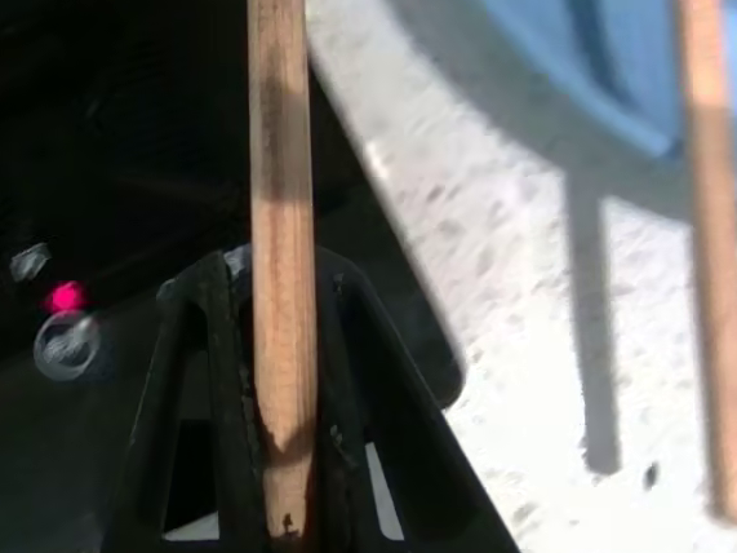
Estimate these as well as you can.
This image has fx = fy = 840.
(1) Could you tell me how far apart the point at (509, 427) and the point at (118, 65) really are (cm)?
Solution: 11.0 cm
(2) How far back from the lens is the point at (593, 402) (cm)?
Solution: 17.6 cm
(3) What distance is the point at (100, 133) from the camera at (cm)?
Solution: 17.1 cm
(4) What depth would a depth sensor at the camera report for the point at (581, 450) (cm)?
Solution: 17.5 cm
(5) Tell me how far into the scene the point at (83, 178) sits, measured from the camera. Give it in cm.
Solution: 17.0 cm
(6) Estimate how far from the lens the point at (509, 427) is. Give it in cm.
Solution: 17.4 cm
